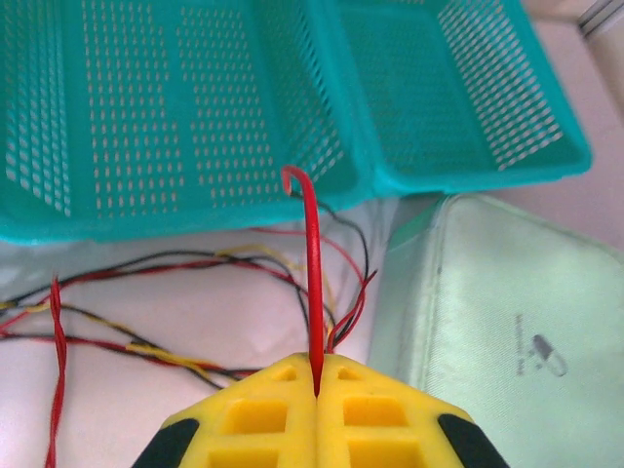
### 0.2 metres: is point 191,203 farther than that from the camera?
Yep

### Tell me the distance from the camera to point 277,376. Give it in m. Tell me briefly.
0.080 metres from the camera.

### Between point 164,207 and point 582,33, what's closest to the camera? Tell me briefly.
Should be point 164,207.

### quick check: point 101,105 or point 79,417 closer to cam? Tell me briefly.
Point 79,417, I think.

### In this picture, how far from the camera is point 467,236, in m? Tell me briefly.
Looks like 0.330 metres.

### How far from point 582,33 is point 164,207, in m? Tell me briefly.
Close to 0.816 metres.

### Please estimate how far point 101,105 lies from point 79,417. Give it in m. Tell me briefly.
0.273 metres or so.

